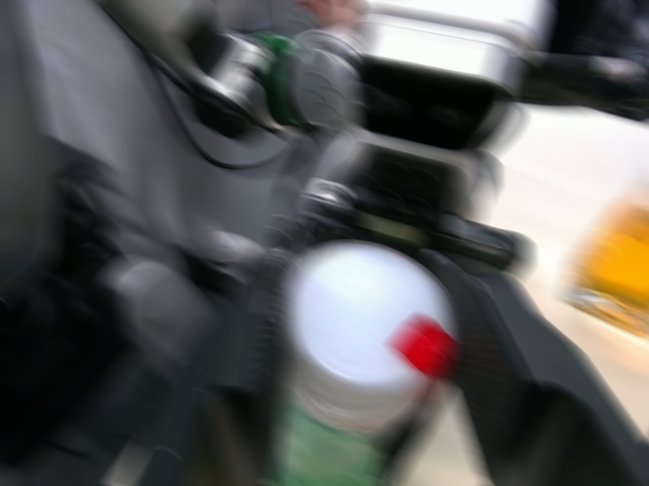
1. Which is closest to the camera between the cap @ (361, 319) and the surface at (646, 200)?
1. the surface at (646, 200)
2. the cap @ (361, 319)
2.
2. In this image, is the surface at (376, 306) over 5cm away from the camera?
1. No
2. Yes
2.
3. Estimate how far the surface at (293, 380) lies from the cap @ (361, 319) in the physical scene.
2.3cm
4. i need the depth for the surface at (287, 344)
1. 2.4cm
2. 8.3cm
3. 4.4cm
2.
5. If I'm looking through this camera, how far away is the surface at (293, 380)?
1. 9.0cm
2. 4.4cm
1.
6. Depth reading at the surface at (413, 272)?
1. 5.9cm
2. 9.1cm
2.
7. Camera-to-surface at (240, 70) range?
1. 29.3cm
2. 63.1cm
1.
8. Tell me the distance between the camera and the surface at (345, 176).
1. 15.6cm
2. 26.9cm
1.
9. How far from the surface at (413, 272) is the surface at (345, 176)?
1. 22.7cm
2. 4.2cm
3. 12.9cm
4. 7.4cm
4.
